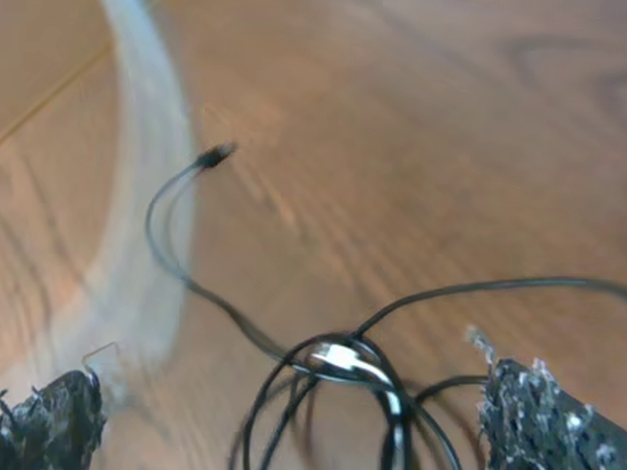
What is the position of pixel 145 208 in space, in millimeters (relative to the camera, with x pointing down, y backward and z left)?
(-28, -533, 178)

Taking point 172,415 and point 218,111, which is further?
point 218,111

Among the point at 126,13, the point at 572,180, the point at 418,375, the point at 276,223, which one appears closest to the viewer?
the point at 418,375

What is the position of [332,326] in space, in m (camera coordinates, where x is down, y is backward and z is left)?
(0.068, -0.387, -0.014)

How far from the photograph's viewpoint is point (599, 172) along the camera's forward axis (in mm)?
373

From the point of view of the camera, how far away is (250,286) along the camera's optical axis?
0.433 m

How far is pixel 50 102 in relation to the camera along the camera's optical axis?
0.737m

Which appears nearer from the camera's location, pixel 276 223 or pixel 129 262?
pixel 276 223

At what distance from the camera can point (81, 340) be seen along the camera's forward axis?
473 millimetres

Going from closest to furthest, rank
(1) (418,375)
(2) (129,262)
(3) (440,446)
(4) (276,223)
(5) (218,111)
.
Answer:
(3) (440,446), (1) (418,375), (4) (276,223), (2) (129,262), (5) (218,111)

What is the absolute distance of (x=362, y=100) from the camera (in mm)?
496

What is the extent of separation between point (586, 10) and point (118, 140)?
50.6cm

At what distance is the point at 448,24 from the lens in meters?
0.506

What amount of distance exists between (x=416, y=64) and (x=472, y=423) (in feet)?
1.069

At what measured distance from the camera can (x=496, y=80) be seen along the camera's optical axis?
1.476 ft

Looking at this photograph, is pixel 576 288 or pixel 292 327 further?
pixel 292 327

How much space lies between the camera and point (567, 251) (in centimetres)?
35.3

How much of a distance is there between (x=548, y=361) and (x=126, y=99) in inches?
22.60

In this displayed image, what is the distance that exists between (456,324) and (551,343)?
0.189 ft

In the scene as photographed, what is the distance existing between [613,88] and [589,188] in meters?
0.093

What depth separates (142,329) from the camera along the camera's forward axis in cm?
45.2

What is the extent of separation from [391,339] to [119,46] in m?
0.619

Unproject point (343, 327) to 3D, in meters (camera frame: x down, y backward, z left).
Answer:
(0.068, -0.383, -0.022)
